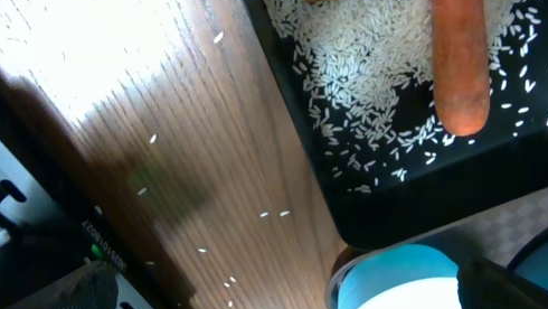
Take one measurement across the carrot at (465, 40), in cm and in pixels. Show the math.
Actual size ≈ 2.5 cm
Opposite edges: (433, 42), (485, 40)
Size in the image = √((485 - 433)² + (42 - 40)²) = 52 px
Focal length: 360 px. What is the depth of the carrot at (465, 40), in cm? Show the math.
Depth = focal length × actual size / size in the image = 360 × 2.5 / 52 = 17.3 cm
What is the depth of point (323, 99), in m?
0.213
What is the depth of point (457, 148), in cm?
24.6
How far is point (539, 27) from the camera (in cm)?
20.8
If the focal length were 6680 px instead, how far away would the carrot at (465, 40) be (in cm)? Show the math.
Depth = focal length × actual size / size in the image = 6680 × 2.5 / 52 = 321.2 cm
